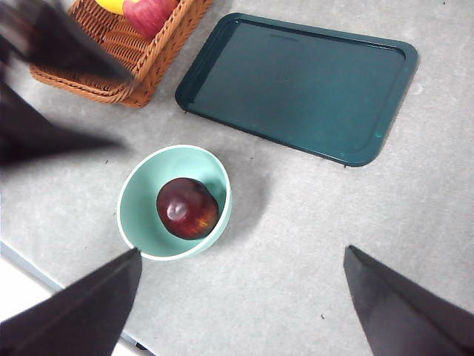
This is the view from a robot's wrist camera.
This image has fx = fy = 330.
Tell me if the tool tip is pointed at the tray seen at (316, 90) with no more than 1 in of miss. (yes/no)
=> no
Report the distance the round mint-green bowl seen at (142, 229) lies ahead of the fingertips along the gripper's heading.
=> 8.4 in
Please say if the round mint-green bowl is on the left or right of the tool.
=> left
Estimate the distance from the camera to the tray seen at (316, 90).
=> 15.5 in
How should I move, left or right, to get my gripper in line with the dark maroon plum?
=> left
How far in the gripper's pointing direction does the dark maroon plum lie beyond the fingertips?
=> 7.2 in
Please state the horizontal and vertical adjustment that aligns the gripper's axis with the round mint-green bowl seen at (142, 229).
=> 4.3 in to the left, then 4.4 in down
